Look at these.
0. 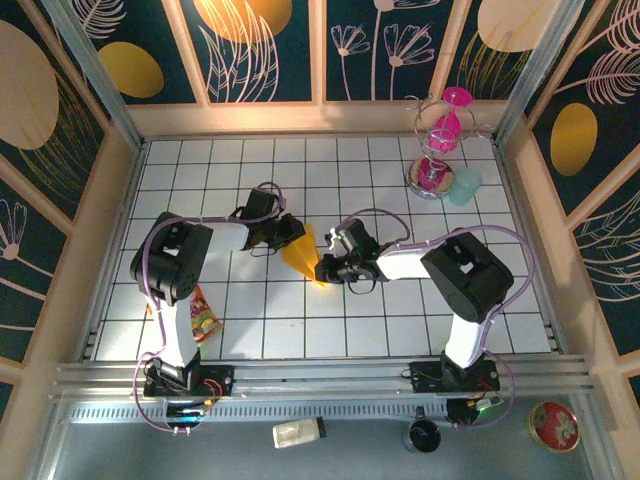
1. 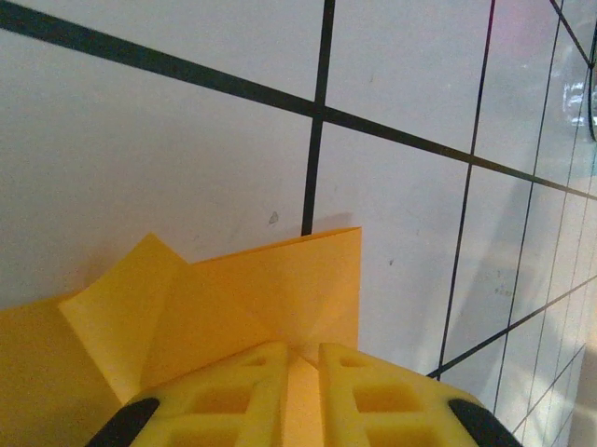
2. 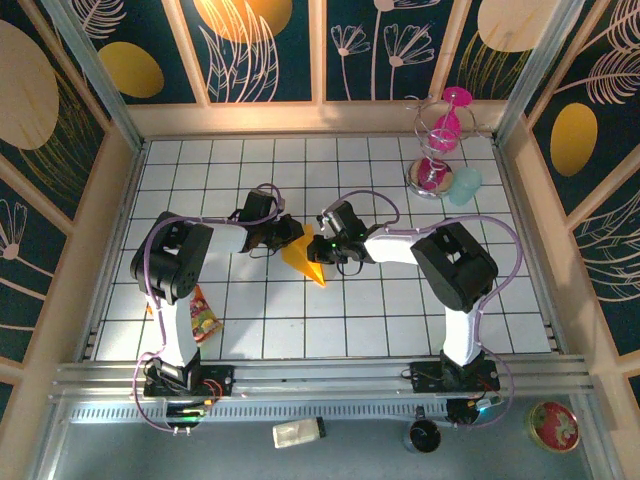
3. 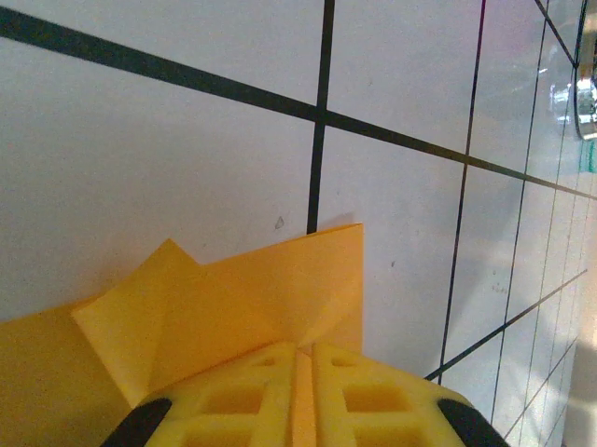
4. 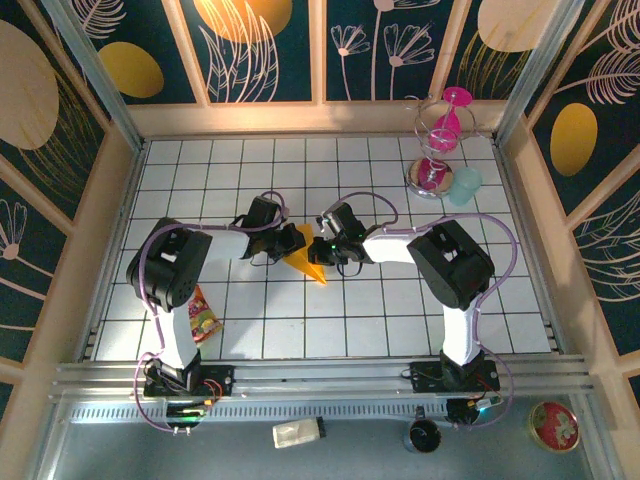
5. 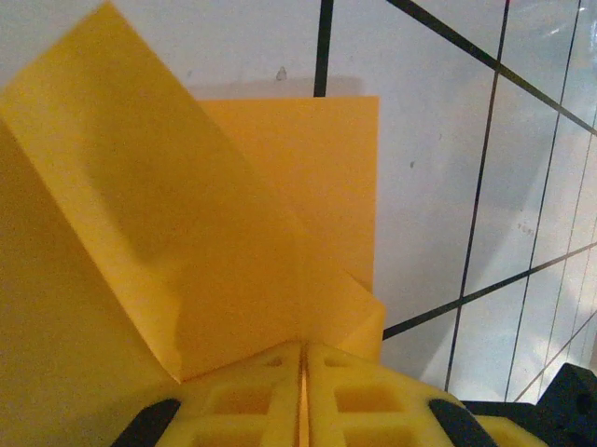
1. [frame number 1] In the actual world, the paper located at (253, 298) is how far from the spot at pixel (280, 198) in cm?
2.5 cm.
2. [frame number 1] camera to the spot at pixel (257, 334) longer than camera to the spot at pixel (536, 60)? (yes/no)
No.
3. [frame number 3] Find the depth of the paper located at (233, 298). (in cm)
8.0 cm.
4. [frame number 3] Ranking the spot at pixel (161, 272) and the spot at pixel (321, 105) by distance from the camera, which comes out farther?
The spot at pixel (321, 105).
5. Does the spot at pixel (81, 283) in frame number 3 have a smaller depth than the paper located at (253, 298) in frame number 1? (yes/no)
Yes.
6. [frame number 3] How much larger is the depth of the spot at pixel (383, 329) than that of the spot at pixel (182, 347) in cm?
6.1 cm.
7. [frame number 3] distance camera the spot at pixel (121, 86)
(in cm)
6.1 cm.
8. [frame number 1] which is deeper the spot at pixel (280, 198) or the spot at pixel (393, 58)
The spot at pixel (393, 58).
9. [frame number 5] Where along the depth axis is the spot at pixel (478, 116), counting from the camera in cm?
14.4 cm.
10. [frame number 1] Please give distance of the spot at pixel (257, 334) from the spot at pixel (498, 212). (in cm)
16.6 cm.
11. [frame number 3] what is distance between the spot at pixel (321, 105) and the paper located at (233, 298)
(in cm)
5.3 cm.
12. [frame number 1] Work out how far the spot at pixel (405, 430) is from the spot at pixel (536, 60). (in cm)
22.8 cm.
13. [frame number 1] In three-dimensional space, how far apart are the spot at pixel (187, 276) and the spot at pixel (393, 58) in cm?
9.1 cm.
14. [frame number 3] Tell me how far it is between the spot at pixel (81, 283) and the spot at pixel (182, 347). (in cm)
2.2 cm.
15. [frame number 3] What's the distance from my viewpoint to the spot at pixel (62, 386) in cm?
5.9 cm.
